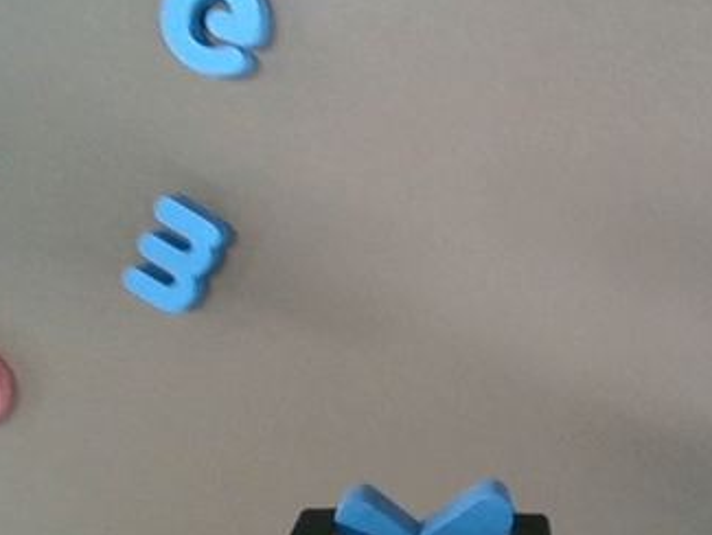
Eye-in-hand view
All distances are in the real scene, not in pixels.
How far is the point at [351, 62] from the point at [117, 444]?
About 6.5 in.
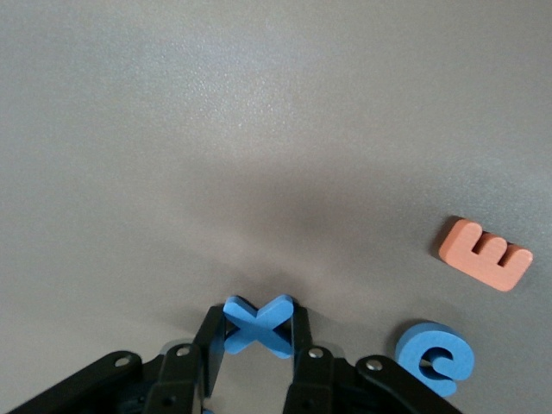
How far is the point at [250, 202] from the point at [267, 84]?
About 2.0 in.
